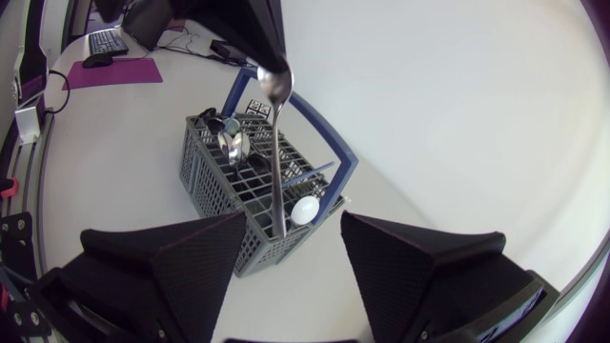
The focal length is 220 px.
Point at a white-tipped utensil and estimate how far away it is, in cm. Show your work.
Location: (305, 210)
Opposite edges: (298, 224), (312, 196)
Size in the image = sqrt((312 - 298)^2 + (224 - 196)^2) = 31 px
Real size: about 3.3 cm
Depth = focal length * real size / size in the image = 220 * 3.3 / 31 = 23.4 cm
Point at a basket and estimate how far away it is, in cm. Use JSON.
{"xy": [214, 191], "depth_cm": 25.4}
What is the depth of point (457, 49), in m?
0.482
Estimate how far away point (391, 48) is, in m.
0.633
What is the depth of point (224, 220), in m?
0.080
